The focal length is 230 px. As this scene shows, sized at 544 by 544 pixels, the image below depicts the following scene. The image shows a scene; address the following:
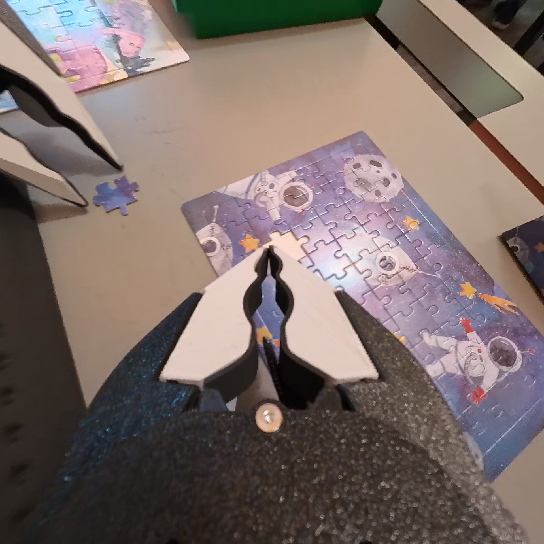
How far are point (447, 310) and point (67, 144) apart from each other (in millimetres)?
382

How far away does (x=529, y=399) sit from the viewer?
17.9cm

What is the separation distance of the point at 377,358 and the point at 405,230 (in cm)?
19.1

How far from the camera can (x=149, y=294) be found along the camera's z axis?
0.594 ft

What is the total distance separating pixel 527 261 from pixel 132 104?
42.2cm

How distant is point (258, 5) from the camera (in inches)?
10.75

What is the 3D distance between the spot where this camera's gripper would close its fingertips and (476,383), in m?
0.194

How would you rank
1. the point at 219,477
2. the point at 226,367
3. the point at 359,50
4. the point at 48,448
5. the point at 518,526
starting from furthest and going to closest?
the point at 359,50 > the point at 518,526 > the point at 48,448 > the point at 226,367 > the point at 219,477

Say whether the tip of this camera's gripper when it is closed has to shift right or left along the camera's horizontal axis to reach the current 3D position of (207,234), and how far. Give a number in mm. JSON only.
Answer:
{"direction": "left", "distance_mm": 56}

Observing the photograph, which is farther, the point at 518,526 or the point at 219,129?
the point at 219,129

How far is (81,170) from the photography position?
0.693 ft

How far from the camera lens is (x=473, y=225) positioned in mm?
229

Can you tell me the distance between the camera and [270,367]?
0.561ft

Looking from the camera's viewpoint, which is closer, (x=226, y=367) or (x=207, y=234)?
(x=226, y=367)

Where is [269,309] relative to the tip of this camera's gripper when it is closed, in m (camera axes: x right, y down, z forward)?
(-0.001, 0.046, 0.033)

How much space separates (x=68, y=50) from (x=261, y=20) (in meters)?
0.228

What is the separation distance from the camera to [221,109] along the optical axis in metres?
0.250

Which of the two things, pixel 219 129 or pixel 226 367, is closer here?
pixel 226 367

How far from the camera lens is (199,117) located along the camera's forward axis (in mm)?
244

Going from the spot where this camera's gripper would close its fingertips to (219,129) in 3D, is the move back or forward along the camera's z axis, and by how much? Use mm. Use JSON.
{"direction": "forward", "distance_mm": 89}

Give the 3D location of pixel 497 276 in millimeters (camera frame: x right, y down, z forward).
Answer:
(210, 5, 212)

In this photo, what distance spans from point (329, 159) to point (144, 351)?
24.4 centimetres

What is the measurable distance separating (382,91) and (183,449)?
383mm

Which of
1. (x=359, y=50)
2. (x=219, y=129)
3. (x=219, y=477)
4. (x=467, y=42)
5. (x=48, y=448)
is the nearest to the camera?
(x=219, y=477)

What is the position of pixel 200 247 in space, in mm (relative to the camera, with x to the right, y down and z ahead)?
(-62, -21, 198)

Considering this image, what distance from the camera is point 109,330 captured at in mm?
170

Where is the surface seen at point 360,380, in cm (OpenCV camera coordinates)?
(2.5, 3.0, 6.4)
